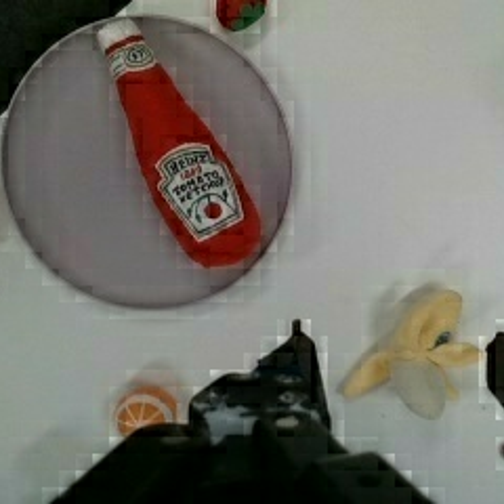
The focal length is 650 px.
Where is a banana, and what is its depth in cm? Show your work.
Location: (410, 351)
Opposite edges: (394, 337), (456, 397)
Size in the image = sqrt((456 - 394)^2 + (397 - 337)^2) = 86 px
Real size: about 7.6 cm
Depth = focal length * real size / size in the image = 650 * 7.6 / 86 = 57.4 cm
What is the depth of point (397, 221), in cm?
56.9
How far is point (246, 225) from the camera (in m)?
0.516
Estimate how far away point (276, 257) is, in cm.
56.0
